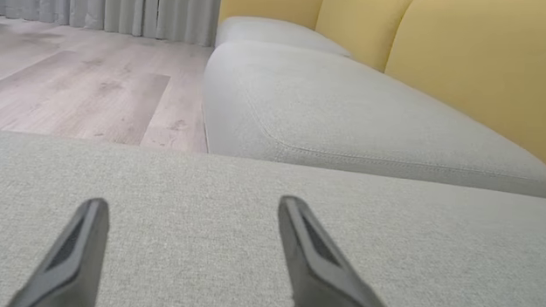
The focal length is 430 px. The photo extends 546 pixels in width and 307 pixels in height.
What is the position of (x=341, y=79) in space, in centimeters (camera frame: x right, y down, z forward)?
(15.9, -17.7, 108.9)

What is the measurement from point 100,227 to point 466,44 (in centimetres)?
134.2

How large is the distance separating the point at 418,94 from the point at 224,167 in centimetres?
82.1

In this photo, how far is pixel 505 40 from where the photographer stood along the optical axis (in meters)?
1.122

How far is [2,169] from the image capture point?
34.0 centimetres

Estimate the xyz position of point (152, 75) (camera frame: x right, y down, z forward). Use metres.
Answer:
(-0.668, -0.439, 2.328)

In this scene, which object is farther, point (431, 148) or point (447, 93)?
point (447, 93)

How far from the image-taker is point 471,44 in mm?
1259

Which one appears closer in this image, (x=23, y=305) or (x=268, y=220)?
(x=23, y=305)

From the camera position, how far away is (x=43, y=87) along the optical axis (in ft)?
5.785

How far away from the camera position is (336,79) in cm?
108.1

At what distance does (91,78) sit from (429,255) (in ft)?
6.716

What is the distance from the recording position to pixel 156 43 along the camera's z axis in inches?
132.90

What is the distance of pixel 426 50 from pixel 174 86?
1.219 meters

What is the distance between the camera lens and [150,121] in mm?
1628

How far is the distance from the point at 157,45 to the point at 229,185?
315.3cm

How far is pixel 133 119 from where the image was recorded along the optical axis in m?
1.608

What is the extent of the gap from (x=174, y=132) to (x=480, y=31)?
3.230ft

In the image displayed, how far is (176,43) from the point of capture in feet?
11.635

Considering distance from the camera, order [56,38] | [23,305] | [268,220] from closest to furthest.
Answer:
[23,305], [268,220], [56,38]

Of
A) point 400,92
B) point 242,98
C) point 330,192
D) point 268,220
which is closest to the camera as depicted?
point 268,220

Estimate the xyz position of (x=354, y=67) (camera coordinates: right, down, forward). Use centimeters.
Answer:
(23.5, -25.6, 135.5)
